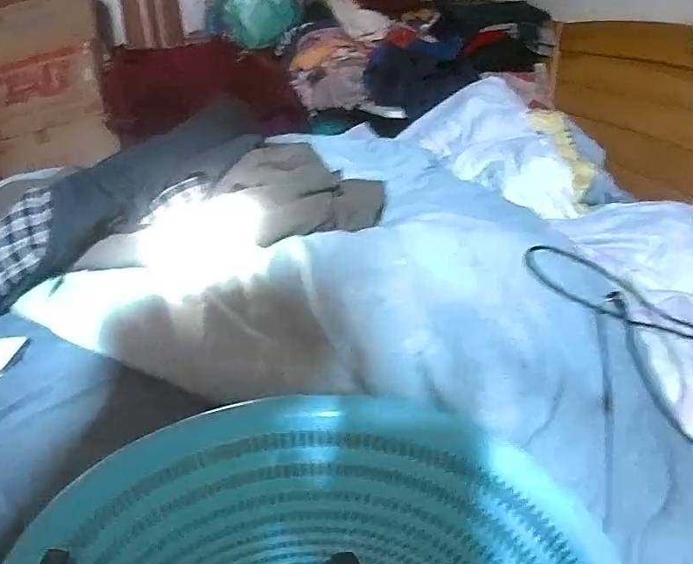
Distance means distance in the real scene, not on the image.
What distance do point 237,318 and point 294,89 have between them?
1294 millimetres

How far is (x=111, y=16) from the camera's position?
5.953ft

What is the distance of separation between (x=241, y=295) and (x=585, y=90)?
3.818 ft

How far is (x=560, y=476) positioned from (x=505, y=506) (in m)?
0.079

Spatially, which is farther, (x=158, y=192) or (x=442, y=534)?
(x=158, y=192)

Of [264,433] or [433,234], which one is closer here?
[264,433]

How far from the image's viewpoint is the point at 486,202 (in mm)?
899

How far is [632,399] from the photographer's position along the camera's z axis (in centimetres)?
40.8

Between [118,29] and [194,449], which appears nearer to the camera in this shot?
[194,449]

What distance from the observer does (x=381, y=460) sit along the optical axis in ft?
1.211

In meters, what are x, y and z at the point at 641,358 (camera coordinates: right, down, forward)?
(0.281, 0.049, 0.447)

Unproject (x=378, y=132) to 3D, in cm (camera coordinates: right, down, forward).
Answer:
(11.1, -43.4, 152.6)

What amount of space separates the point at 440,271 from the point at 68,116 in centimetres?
143.9

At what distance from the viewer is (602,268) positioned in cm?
61.4

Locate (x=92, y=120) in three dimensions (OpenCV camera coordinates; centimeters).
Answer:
(-76.3, -56.2, 154.8)

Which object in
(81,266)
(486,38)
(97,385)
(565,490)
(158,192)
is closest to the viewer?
(565,490)

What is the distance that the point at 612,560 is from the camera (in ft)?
0.798

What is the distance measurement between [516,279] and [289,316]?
26.1 cm

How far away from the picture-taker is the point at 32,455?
0.452 metres

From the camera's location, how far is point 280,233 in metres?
0.827

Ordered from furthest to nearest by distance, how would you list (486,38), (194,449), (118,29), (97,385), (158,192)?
(118,29), (486,38), (158,192), (97,385), (194,449)

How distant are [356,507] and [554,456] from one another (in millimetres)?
162

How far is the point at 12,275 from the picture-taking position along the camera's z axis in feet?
2.467
